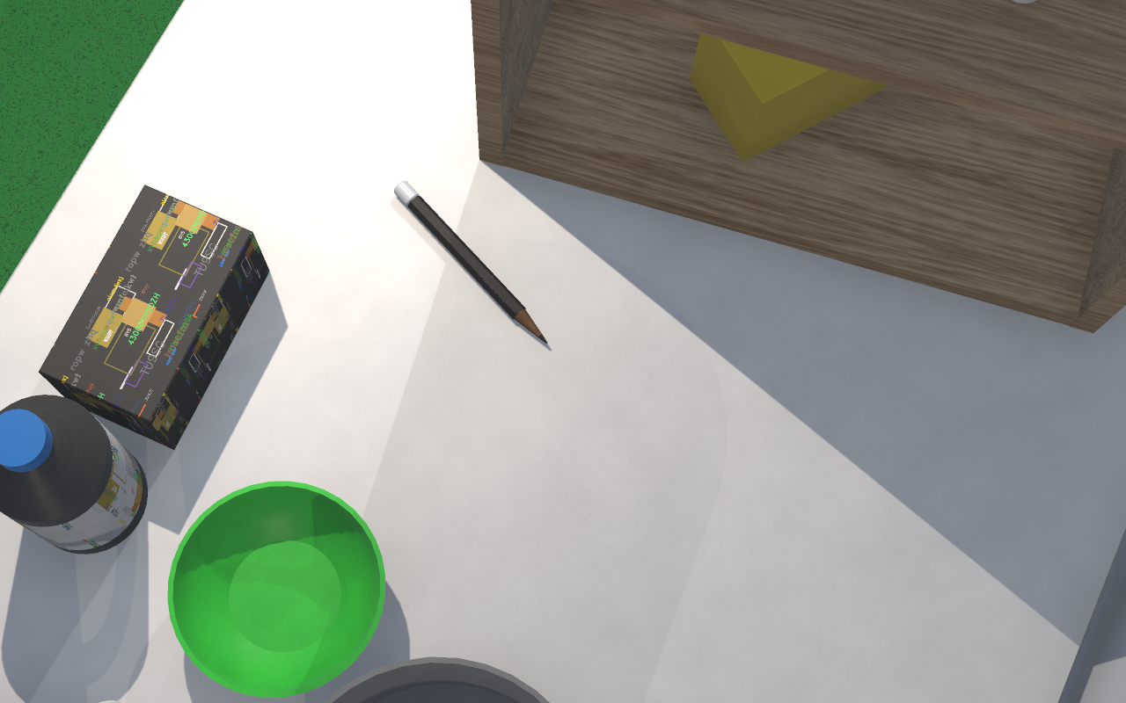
| camera-to-pencil near (466, 257) distance | 100 cm |
| extra camera distance point (508, 395) compared to the bottle near (68, 475) | 14 cm |
| the box near (157, 316) range from camera | 92 cm |
| range to the bowl near (276, 589) | 94 cm |
| point (1081, 192) distance from lens | 102 cm |
| sensor-to-point (515, 237) distance | 102 cm |
